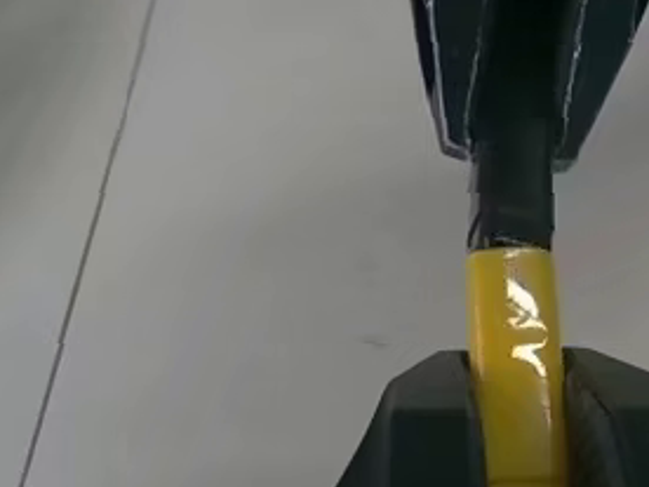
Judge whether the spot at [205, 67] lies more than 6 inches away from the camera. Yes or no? Yes
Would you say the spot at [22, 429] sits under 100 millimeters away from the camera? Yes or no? No
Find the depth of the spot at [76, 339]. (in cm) 29.3 centimeters
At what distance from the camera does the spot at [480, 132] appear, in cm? 11.3 centimeters
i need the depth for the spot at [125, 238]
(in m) 0.315 meters
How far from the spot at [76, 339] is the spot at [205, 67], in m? 0.122 meters
